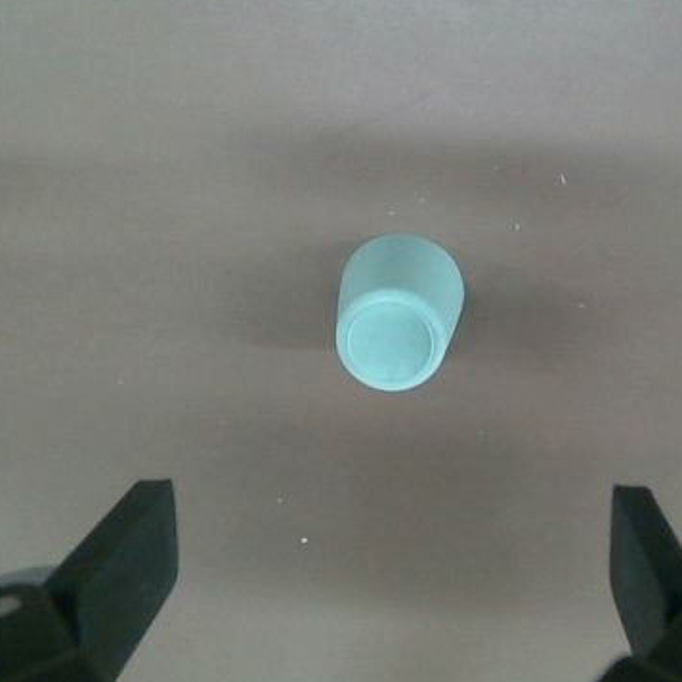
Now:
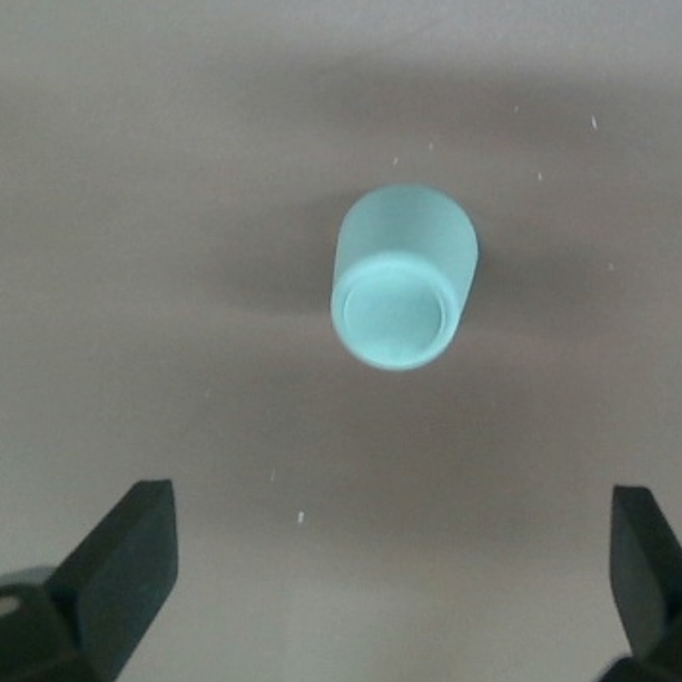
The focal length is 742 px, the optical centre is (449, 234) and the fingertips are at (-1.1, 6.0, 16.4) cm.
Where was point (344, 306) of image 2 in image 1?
[347, 335]
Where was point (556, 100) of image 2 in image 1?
[531, 160]
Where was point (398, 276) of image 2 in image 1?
[393, 309]
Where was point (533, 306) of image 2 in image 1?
[513, 341]
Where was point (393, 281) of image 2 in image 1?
[389, 313]
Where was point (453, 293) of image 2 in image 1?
[442, 325]
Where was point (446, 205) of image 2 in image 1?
[435, 250]
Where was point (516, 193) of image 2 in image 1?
[497, 241]
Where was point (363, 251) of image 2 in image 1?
[364, 288]
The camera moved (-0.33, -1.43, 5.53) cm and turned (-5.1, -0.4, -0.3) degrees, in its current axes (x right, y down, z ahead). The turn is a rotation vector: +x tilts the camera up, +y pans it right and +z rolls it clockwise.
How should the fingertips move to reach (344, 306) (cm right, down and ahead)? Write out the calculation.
In image 1: (347, 335)
Lens distortion: small
With the camera's turn undone = (347, 335) rotated by (5.1, 0.4, 0.3) degrees = (353, 268)
Shift in y = 268 − 306 = -38 px
Pixels from centre = 268 − 234 = 34 px
Depth = (focal length × move down − pixels from centre × move ahead) / shift = (742 × (-1.43) − 34 × 5.53) / (-38) = (-1061.06 − 188.02) / (-38) = -1249.08 / (-38) = 32.9 cm
Right of the camera = (x − centre x) × depth / focal length = (344 − 449) × 32.9 / 742 = -4.7 cm
Down from the camera = (y − centre y) × depth / focal length = (306 − 234) × 32.9 / 742 = 3.2 cm
From the fingertips = (right, down, depth) − fingertips = (-4.7, 3.2, 32.9) − (-1.1, 6.0, 16.4) = (-3.6, -2.8, 16.5) cm
Between the fingers? no
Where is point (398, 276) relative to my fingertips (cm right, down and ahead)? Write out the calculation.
In image 1: (393, 309)
Lens distortion: small
With the camera's turn undone = (393, 309) rotated by (5.1, 0.4, 0.3) degrees = (398, 242)
Shift in y = 242 − 276 = -34 px
Pixels from centre = 242 − 234 = 8 px
Depth = (focal length × move down − pixels from centre × move ahead) / shift = (742 × (-1.43) − 8 × 5.53) / (-34) = (-1061.06 − 44.24) / (-34) = -1105.3 / (-34) = 32.5 cm
Right of the camera = (x − centre x) × depth / focal length = (398 − 449) × 32.5 / 742 = -2.2 cm
Down from the camera = (y − centre y) × depth / focal length = (276 − 234) × 32.5 / 742 = 1.8 cm
From the fingertips = (right, down, depth) − fingertips = (-2.2, 1.8, 32.5) − (-1.1, 6.0, 16.4) = (-1.1, -4.2, 16.1) cm
Between the fingers? no
